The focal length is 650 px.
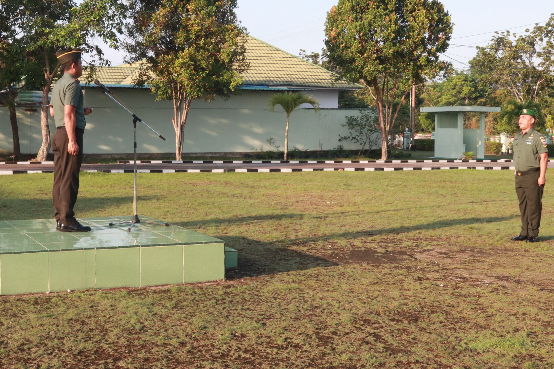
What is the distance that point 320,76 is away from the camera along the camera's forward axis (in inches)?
1228

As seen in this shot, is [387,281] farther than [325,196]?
No

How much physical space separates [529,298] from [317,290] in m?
1.65

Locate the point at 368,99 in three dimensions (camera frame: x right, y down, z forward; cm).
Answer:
(531, -499, 3810)

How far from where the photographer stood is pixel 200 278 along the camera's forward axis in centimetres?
551

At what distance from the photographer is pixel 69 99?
5622 mm

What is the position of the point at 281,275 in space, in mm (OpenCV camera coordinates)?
(39, 816, 5917)

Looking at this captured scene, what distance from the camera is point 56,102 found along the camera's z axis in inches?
227

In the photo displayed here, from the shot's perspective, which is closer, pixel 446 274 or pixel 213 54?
pixel 446 274

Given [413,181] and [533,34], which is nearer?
[413,181]

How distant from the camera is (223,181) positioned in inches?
619

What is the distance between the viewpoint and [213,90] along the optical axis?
23.0m

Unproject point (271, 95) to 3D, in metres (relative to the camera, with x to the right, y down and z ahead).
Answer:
(-0.23, -3.84, 27.84)

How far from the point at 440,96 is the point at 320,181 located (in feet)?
225

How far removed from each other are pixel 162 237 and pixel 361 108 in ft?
86.7

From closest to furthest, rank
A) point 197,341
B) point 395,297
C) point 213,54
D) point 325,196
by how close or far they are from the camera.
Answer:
point 197,341
point 395,297
point 325,196
point 213,54

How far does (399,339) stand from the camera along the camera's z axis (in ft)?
13.7

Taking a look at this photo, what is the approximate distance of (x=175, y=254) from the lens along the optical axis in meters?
5.38

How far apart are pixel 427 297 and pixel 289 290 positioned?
1.08 meters

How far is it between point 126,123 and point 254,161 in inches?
233

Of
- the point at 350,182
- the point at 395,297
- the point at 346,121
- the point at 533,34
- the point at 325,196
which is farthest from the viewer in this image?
the point at 533,34

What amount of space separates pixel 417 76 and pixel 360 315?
69.4 ft

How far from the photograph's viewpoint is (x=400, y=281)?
19.0 ft
